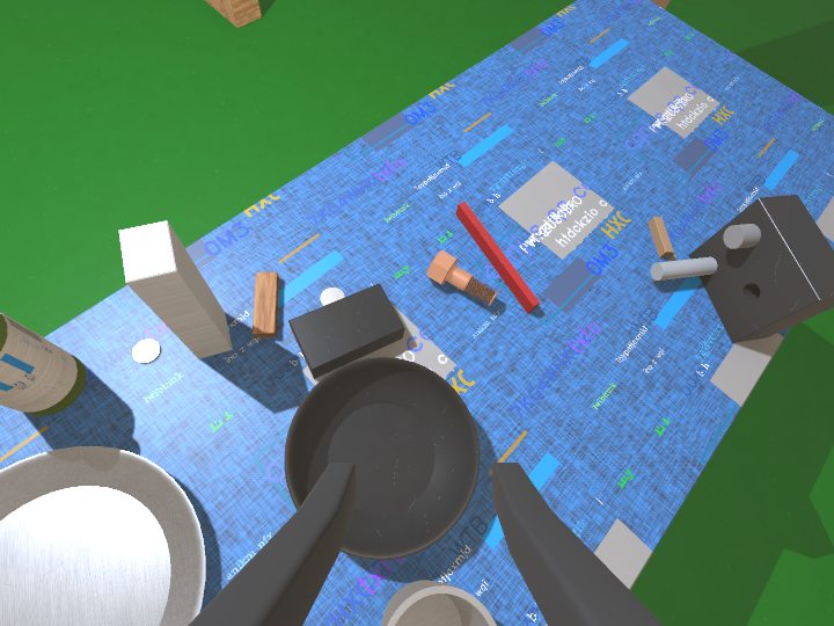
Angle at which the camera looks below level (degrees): 64
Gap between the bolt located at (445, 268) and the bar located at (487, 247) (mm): 23
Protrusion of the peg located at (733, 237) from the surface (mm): 20
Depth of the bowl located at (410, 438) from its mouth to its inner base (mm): 40
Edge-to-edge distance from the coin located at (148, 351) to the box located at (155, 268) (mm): 31
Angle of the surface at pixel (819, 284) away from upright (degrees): 89
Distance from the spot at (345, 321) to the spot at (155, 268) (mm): 173
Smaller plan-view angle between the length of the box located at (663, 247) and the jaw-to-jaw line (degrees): 87
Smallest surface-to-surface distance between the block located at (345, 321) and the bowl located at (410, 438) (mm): 18
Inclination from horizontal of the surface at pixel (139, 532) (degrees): 0
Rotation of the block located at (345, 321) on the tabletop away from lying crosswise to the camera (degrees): 28
